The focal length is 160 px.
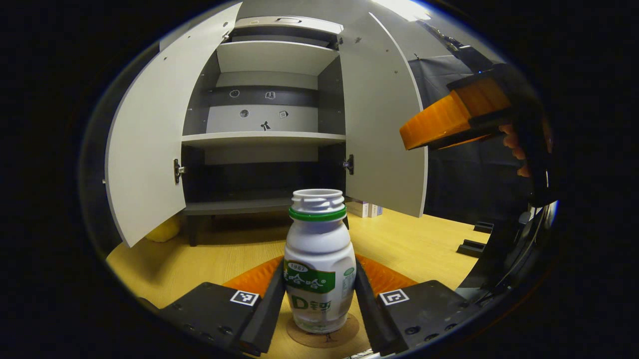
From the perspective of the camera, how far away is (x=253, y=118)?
1.927ft

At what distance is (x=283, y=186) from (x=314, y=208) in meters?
0.60

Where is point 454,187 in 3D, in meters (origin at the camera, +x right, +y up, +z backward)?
(0.839, -0.036, -0.721)

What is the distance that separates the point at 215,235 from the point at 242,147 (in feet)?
1.31

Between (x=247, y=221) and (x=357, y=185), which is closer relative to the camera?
(x=357, y=185)

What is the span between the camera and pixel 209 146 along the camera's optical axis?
442 mm

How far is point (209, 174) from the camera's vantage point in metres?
0.55

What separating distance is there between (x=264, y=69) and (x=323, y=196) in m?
0.81

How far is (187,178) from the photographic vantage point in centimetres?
36.7

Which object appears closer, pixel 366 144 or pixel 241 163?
pixel 366 144

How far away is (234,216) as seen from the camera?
2.064ft

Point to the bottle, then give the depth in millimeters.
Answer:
[319, 260], 90 millimeters

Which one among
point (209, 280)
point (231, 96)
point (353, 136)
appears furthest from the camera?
point (231, 96)

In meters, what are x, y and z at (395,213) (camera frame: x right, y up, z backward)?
(0.340, -0.156, -0.635)

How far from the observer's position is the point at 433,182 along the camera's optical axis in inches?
33.93

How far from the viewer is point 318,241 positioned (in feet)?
0.31

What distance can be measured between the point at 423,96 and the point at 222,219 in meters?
1.22

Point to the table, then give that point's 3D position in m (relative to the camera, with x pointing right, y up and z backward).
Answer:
[424, 244], at (0.314, -0.208, -0.363)

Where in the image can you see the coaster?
(344, 333)

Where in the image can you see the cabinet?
(264, 139)

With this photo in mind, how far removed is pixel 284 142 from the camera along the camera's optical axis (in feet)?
1.70
